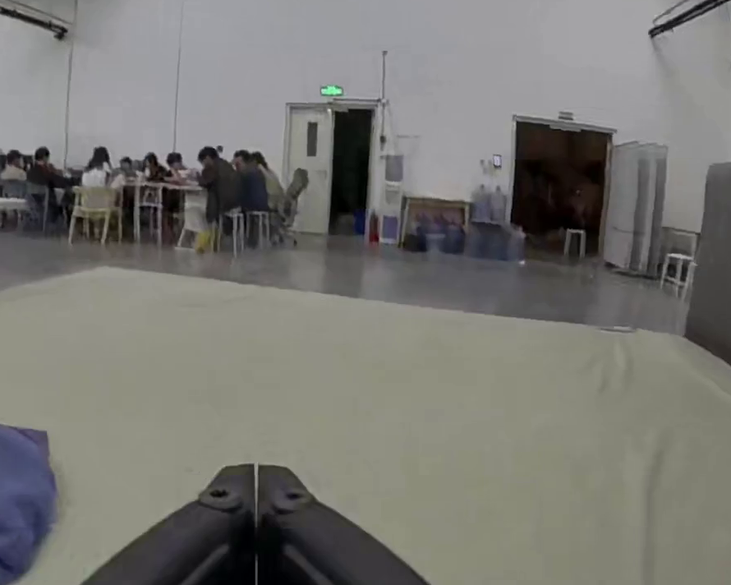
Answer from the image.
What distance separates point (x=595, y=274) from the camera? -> Somewhere near 5.88 m.
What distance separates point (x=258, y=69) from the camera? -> Somewhere near 6.74 m.
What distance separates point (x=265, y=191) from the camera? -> Somewhere near 5.27 m.
